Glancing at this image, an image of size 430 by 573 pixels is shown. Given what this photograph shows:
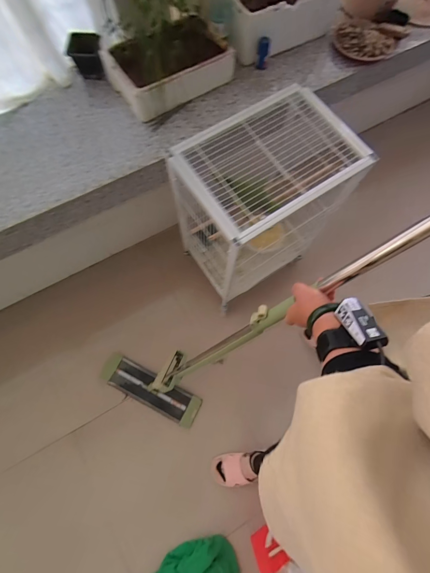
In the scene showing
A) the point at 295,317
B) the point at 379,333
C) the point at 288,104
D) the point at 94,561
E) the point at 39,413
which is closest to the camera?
the point at 379,333

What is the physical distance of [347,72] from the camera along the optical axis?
0.92m

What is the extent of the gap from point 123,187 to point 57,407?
131.2cm

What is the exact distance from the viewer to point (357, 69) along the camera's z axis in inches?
36.29

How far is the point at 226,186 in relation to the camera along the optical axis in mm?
693

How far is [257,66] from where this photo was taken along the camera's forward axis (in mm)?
916

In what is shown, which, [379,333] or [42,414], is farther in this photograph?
[42,414]

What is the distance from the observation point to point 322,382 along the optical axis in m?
0.28

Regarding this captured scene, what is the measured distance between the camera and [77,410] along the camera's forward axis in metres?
1.57

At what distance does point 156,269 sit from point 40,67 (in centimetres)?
92.7

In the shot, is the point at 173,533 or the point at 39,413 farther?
the point at 39,413

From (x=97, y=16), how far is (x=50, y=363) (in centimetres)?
155.5

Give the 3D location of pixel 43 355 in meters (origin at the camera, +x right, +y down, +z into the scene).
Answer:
(-0.972, 0.392, 1.612)

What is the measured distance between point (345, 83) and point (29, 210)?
1.10m

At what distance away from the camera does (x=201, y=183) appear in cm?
68.7

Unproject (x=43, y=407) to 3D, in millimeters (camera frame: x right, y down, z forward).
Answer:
(-917, 646, 1520)

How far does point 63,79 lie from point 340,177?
2.899ft

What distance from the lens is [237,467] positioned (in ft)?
3.52

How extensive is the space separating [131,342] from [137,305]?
0.24m

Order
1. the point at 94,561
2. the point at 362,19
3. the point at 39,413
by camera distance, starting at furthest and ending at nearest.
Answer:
the point at 39,413, the point at 94,561, the point at 362,19

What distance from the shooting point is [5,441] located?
56.70 inches

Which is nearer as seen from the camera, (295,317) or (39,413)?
(295,317)

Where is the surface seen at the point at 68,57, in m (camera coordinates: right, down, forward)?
(-0.425, -0.667, 0.829)
